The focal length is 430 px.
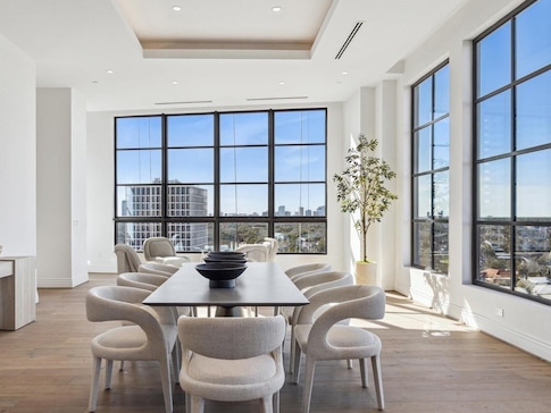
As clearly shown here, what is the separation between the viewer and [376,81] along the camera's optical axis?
7.43 meters

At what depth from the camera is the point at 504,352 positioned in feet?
13.8

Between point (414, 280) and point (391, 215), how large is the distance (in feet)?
4.09

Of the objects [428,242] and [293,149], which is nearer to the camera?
[428,242]

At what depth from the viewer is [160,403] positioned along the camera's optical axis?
2.90 metres

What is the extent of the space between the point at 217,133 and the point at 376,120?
3.40 meters

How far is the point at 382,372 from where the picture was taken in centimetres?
360

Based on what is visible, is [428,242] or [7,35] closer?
[7,35]

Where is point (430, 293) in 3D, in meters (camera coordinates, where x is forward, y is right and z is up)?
(6.16, 2.14, -1.21)

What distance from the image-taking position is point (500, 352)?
421 centimetres

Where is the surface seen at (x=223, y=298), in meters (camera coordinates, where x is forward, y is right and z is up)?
(2.66, -0.33, -0.58)

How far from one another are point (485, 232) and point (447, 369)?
6.83 ft

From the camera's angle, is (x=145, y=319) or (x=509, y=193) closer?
(x=145, y=319)

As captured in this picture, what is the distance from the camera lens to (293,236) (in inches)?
359

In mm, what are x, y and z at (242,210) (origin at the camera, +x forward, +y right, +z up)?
(9253, -722, -87)

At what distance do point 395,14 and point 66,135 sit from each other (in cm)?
557

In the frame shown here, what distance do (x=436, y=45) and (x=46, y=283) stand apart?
23.7ft

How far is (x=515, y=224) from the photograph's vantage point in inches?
183

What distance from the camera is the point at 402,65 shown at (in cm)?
699

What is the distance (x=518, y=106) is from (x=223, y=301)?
3.84m

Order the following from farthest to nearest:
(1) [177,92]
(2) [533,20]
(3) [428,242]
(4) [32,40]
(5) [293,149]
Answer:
(5) [293,149], (1) [177,92], (3) [428,242], (4) [32,40], (2) [533,20]

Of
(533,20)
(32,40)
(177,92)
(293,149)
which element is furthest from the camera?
(293,149)

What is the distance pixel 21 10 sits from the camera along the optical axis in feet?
14.7
